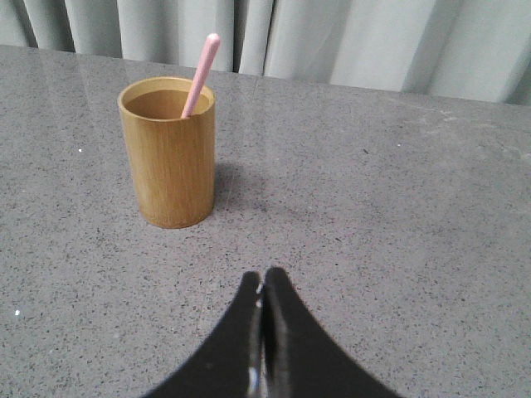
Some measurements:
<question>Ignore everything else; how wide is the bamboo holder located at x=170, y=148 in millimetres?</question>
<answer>It measures about 77mm.</answer>
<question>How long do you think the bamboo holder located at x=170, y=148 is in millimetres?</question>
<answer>I'd say 146mm.</answer>
